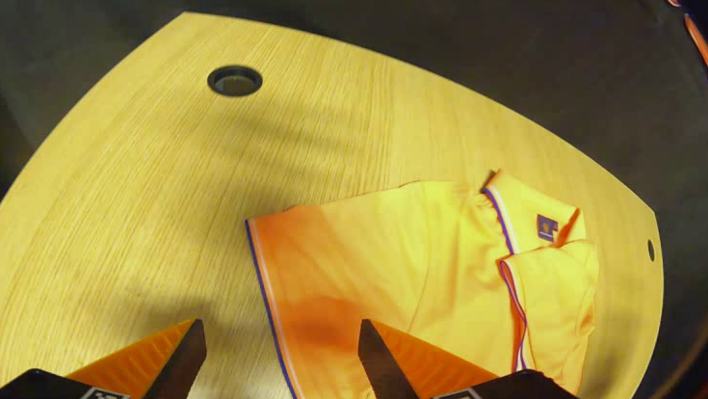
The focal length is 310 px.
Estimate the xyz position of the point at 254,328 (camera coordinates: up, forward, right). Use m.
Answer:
(-0.096, 0.176, -0.060)

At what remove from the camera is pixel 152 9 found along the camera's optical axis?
0.308 metres

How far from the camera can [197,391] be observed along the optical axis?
140 millimetres

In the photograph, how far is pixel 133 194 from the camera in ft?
0.627

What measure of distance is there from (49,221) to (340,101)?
30.2 cm

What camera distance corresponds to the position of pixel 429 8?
30.7cm

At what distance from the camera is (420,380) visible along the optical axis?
9.5 centimetres

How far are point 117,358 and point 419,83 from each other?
41.1cm

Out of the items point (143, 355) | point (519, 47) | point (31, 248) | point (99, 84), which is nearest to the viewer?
point (143, 355)

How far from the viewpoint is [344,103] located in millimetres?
303

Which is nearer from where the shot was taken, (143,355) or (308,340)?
(143,355)

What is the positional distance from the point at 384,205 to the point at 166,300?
0.185 meters

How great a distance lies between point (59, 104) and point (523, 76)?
75.2 centimetres

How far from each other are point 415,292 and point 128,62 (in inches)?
16.04

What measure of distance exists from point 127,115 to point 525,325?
17.24 inches

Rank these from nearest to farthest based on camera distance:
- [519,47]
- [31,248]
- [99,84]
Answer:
[31,248] → [99,84] → [519,47]

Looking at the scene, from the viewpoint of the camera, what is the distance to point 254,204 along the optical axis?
22.1 centimetres

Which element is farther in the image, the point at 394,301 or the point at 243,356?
the point at 394,301

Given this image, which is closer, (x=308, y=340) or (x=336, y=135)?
(x=308, y=340)

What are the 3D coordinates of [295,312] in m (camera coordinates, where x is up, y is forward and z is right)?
(-0.086, 0.190, -0.036)

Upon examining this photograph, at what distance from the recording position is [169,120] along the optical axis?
0.233 meters

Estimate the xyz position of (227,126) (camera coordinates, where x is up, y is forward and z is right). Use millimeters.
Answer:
(74, 249, -109)

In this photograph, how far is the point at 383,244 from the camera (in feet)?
0.775
